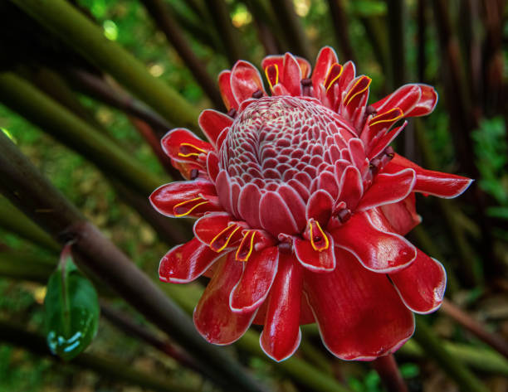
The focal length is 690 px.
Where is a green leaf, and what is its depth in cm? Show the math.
Position in the image: (70, 309)
Endpoints: (69, 244), (70, 359)
Size in pixels = sqrt((70 - 69)^2 + (359 - 244)^2) = 115 px
True size ≈ 5.9 cm
Depth = focal length * true size / size in pixels = 690 * 5.9 / 115 = 35.4 cm
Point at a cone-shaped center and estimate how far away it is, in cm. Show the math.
Position in the image: (281, 161)
Endpoints: (236, 215), (326, 108)
Size in pixels = sqrt((326 - 236)^2 + (215 - 108)^2) = 140 px
True size ≈ 6.6 cm
Depth = focal length * true size / size in pixels = 690 * 6.6 / 140 = 32.5 cm
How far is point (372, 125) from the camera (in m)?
0.344
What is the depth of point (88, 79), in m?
0.491
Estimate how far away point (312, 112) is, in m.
0.334
